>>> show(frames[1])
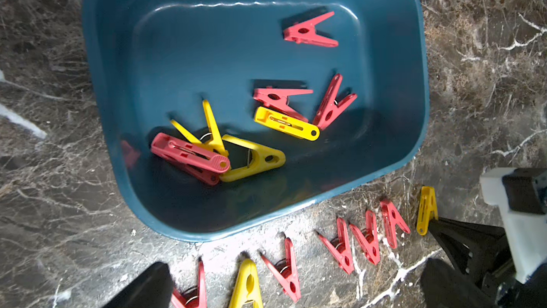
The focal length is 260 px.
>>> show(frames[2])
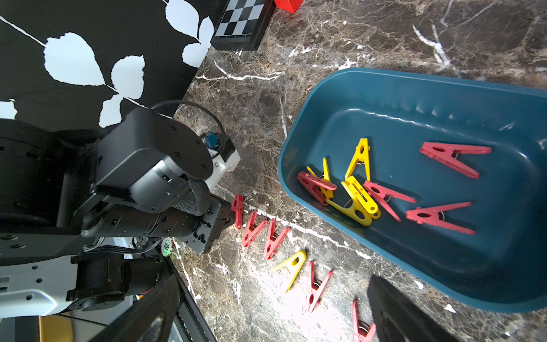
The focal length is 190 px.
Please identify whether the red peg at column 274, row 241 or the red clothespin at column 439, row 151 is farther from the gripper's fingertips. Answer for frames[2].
the red clothespin
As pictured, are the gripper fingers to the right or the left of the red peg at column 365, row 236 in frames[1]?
left
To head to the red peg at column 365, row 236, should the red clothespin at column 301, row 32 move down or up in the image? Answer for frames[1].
down
